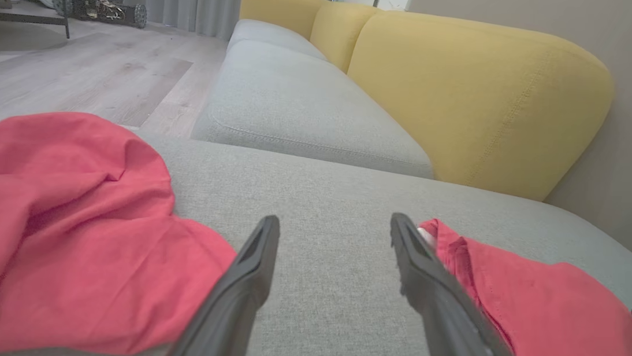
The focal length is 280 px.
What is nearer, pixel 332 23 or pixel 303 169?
pixel 303 169

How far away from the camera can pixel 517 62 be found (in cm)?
58.3

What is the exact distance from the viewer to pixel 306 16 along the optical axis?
8.278 ft

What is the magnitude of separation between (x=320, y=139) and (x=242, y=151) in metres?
0.228

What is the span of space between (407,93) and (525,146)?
42.8 centimetres

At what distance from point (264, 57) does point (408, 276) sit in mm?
1110

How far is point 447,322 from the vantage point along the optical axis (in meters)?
0.061

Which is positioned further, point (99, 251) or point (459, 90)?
point (459, 90)

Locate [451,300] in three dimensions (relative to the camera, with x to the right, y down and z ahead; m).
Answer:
(0.033, 0.030, 0.065)

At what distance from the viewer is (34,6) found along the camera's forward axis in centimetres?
235.2

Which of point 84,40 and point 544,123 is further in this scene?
point 84,40

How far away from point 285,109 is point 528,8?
923 millimetres

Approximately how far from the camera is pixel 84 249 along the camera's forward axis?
0.536 ft

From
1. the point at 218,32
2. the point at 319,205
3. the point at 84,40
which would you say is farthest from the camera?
the point at 218,32

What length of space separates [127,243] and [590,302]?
354mm

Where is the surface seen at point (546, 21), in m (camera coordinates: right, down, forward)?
(0.716, -0.488, 0.840)

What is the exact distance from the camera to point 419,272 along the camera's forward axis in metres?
0.074

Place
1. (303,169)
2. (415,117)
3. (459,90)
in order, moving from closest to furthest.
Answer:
(303,169) → (459,90) → (415,117)

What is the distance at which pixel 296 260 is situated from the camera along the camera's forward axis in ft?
0.754

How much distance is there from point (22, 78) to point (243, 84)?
1197mm

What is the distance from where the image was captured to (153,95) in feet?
4.684

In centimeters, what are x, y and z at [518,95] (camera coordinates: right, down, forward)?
(42.3, -17.3, 57.0)

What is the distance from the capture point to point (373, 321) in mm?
197
